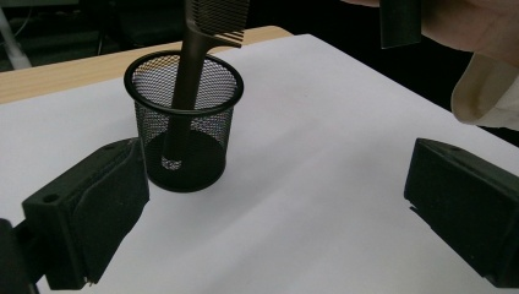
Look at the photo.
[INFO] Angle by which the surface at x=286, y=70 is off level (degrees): 0°
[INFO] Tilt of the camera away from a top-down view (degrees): 46°
